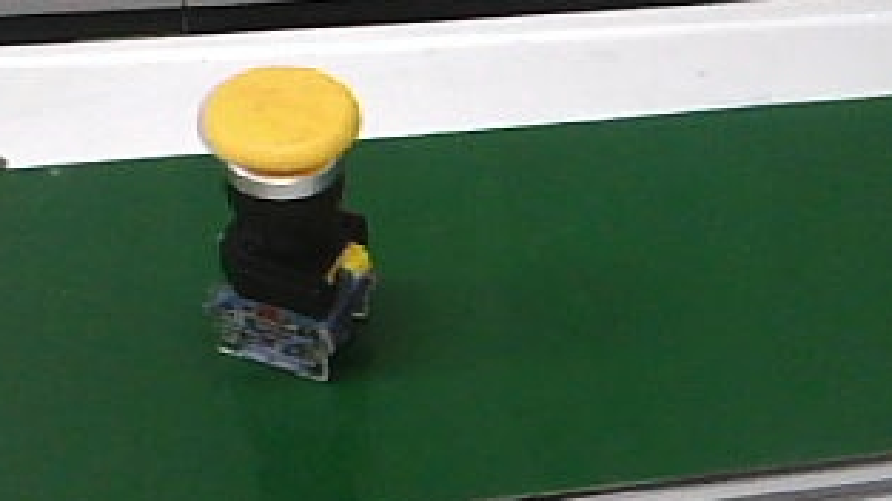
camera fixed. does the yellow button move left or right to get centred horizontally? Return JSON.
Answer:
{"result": "right"}
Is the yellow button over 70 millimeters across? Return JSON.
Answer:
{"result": false}
